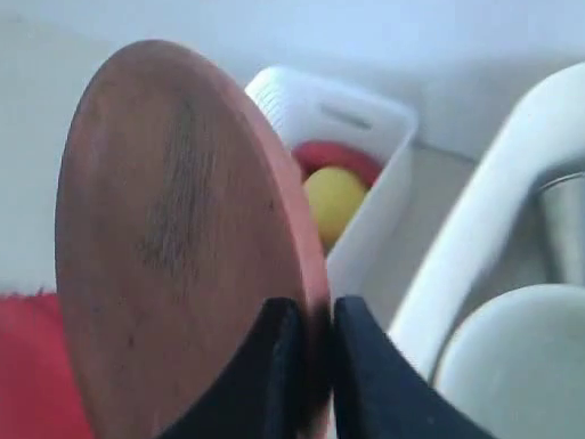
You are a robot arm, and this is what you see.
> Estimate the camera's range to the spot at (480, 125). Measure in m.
0.418 meters
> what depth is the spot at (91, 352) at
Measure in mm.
198 millimeters
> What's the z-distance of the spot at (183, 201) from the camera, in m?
0.148 meters
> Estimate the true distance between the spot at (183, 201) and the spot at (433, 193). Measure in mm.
341 millimeters
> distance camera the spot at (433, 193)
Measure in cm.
45.7 centimeters
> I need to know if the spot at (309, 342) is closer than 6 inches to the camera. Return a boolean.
true
